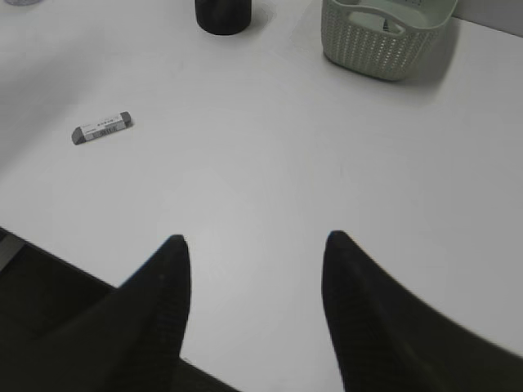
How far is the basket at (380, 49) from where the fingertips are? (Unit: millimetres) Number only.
419
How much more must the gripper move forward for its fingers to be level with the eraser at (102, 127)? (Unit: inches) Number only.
12.9
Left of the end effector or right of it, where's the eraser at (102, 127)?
left
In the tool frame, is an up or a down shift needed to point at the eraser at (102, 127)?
down
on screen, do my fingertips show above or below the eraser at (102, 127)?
below
